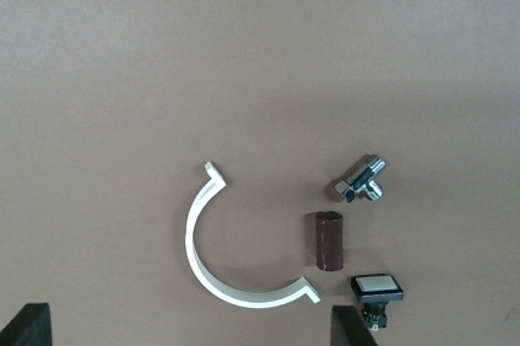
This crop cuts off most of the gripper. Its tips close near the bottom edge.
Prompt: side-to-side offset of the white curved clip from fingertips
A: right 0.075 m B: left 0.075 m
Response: A

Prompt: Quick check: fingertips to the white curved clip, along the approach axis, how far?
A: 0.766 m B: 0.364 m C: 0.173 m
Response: B

